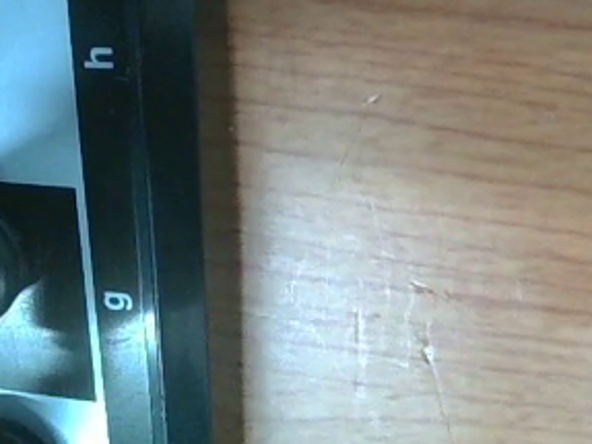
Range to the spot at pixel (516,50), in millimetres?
About 99 millimetres from the camera.

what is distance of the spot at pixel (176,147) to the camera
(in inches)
3.8 inches or so.

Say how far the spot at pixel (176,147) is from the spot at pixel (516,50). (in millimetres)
Looks like 43 millimetres.

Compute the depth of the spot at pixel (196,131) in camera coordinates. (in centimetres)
The camera is 9.6 centimetres from the spot at pixel (196,131).

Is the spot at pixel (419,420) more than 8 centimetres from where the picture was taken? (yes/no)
Yes.

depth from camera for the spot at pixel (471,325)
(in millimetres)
The spot at pixel (471,325) sits about 117 millimetres away.

